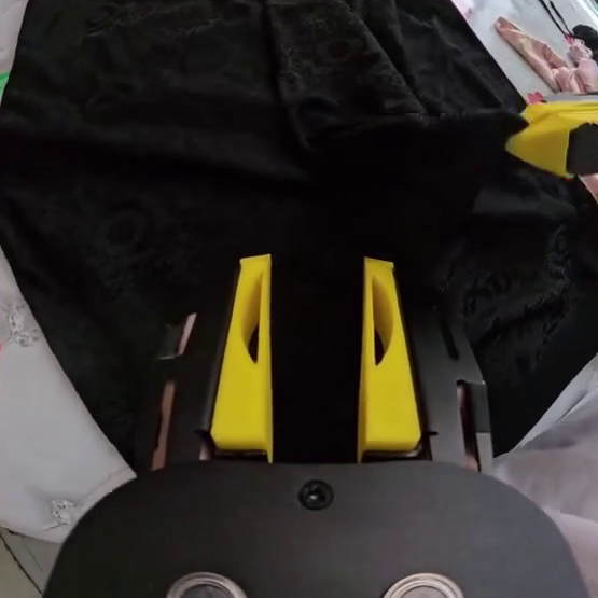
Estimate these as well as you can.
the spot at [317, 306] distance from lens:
8.4 in
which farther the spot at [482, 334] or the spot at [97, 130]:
the spot at [482, 334]
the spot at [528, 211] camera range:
9.3 in
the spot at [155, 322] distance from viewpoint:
7.5 in
